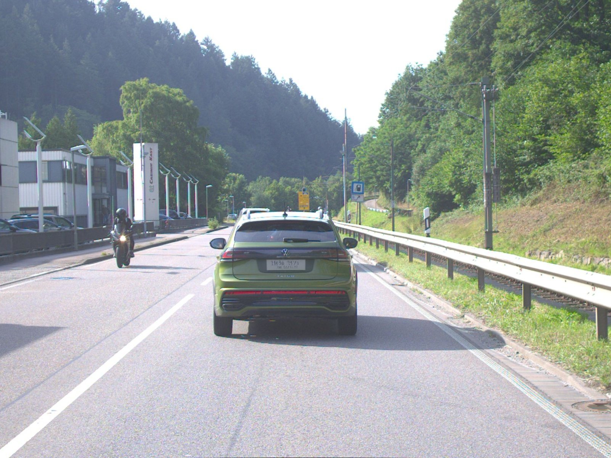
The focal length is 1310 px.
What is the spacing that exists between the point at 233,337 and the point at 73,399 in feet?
14.8

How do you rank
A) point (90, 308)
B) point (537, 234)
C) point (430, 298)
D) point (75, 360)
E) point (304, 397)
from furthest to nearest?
point (537, 234) → point (430, 298) → point (90, 308) → point (75, 360) → point (304, 397)

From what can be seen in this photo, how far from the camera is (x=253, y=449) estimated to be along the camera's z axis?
336 inches

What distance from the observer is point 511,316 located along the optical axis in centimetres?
1712

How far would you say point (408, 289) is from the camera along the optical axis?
2518cm

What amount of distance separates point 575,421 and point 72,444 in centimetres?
365

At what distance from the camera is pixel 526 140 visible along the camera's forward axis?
249 ft

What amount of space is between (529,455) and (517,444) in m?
0.38

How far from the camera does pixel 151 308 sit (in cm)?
2032

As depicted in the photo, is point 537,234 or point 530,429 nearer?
point 530,429

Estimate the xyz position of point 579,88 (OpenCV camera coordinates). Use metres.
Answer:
(14.20, -7.23, 68.01)

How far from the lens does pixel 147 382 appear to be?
1169 centimetres

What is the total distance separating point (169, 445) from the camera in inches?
339

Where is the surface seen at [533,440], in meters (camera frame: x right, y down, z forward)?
(1.55, 1.43, 8.89)

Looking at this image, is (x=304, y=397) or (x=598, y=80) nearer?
(x=304, y=397)

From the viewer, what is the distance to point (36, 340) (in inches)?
608

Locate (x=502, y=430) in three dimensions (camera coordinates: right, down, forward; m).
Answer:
(1.37, 1.39, 9.10)

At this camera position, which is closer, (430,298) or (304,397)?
(304,397)

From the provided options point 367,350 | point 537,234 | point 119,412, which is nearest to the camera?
point 119,412

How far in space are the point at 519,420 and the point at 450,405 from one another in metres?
0.92

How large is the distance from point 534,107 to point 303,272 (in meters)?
66.0

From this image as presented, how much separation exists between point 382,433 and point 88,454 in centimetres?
209

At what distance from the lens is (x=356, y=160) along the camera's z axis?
69.2 meters
